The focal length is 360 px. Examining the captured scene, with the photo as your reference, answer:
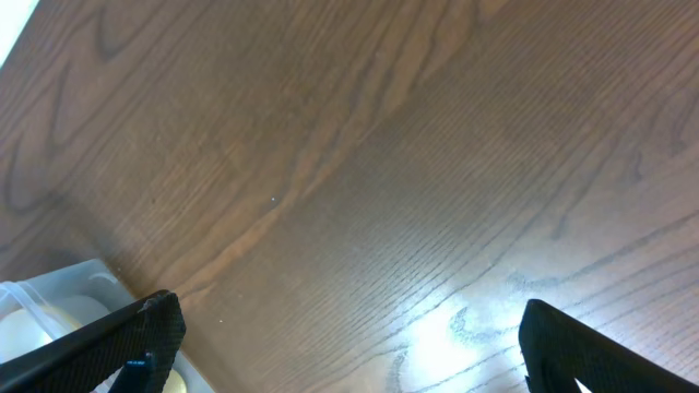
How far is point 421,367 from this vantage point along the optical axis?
0.354 metres

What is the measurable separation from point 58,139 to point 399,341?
1.435ft

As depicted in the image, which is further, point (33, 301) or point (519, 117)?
point (33, 301)

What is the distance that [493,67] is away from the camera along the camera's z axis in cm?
29.0

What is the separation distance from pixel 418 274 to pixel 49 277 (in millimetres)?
376

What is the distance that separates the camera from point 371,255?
0.343 m

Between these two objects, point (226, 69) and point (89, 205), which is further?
point (89, 205)

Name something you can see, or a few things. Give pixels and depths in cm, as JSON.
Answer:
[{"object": "wood-grain table", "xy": [437, 164], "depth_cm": 31.4}]

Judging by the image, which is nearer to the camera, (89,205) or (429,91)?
(429,91)

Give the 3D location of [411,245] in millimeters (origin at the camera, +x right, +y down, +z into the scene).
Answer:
(61, 47, 333)

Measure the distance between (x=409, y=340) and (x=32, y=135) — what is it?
1.574 ft

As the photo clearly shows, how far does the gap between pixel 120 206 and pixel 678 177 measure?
0.531 meters

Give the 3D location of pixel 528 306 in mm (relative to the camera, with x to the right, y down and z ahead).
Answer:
(47, 29, 92)

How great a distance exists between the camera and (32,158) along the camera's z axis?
413mm

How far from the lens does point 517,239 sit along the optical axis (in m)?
0.311

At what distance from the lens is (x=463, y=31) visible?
29.0cm

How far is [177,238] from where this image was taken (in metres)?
0.389

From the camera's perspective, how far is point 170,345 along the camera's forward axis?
9.5cm
